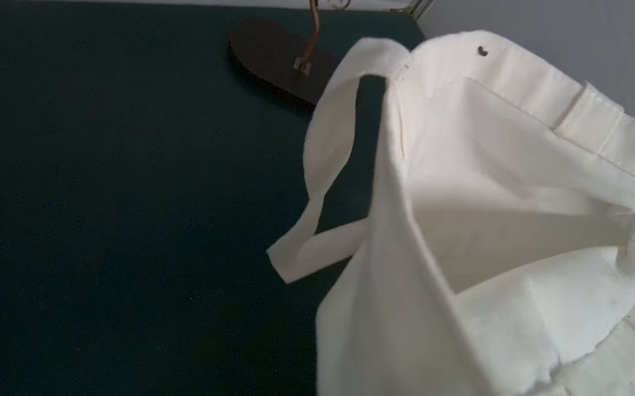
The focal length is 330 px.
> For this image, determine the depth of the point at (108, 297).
32.6cm or so.
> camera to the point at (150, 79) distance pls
Its depth is about 42.2cm.
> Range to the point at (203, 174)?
The camera is 40.2cm from the point at (203, 174).
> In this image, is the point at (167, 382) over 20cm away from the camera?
Yes.
